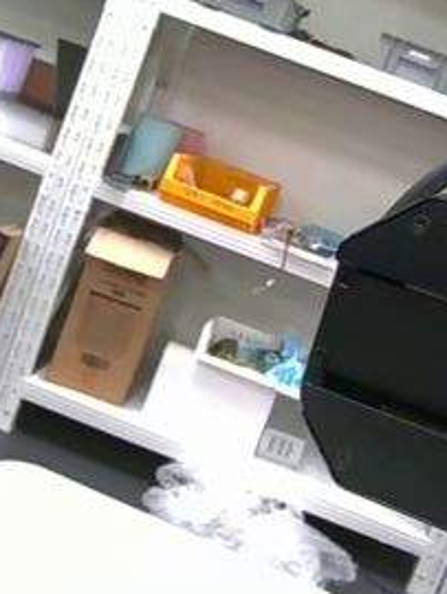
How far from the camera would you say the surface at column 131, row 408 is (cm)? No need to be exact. 250 centimeters
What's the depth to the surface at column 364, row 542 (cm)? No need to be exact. 244 centimeters
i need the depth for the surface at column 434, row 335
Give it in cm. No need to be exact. 18 centimeters
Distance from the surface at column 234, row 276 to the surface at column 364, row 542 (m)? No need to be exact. 0.85 meters
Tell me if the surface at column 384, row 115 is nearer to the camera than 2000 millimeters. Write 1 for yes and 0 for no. 0
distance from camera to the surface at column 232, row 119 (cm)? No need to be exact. 264 centimeters
